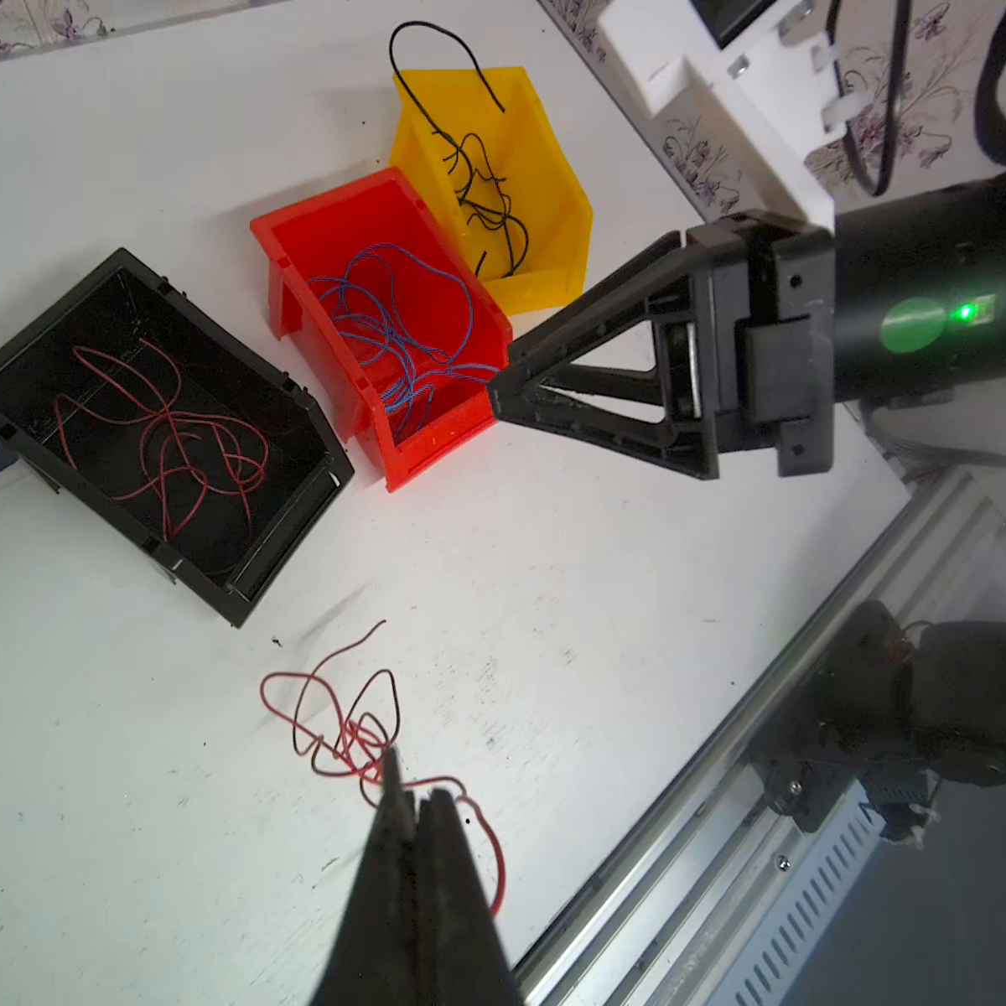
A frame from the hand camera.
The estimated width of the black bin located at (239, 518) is 116 millimetres.
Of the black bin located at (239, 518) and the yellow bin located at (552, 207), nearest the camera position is the black bin.
